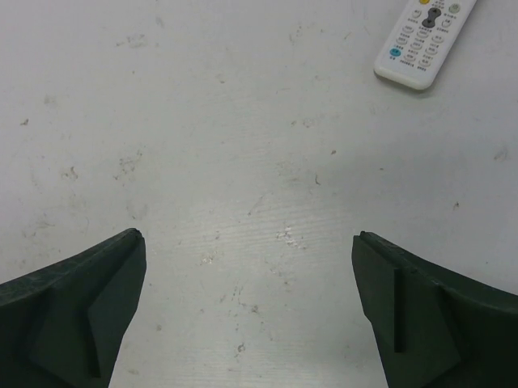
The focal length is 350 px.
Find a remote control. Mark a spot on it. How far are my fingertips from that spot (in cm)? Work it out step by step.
Where the fingertips would meet: pixel (248, 236), depth: about 14.9 cm
Remote control: pixel (411, 56), depth: about 28.4 cm
Ahead = object depth - fingertip depth = 28.4 - 14.9 = 13.5 cm
Right of the fingertips: about 13.0 cm
Down from the fingertips: about -12.9 cm
Distance = sqrt(ahead^2 + right^2 + down^2) = sqrt(13.5^2 + 13.0^2 + (-12.9)^2) = 22.8 cm
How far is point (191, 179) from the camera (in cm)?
33.5
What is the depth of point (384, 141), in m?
0.299
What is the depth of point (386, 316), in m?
0.116
